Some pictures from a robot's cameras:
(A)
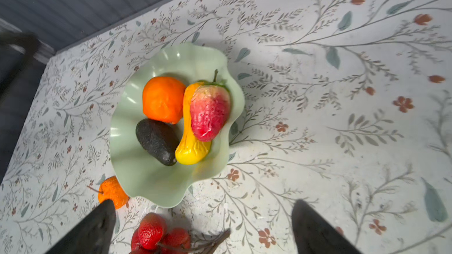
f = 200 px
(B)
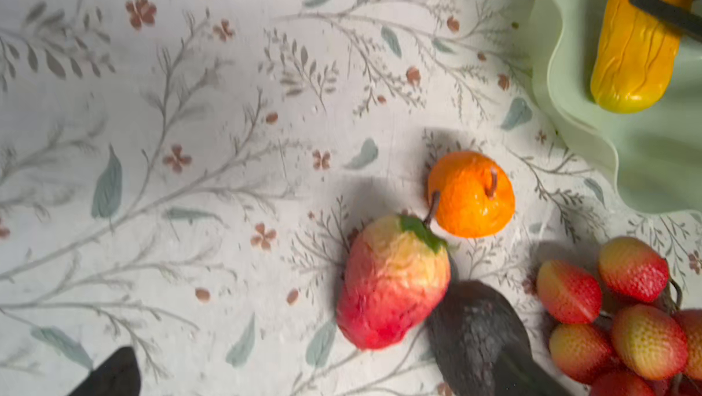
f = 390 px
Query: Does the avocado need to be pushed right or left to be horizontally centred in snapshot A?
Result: Right.
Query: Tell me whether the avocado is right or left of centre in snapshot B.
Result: Right.
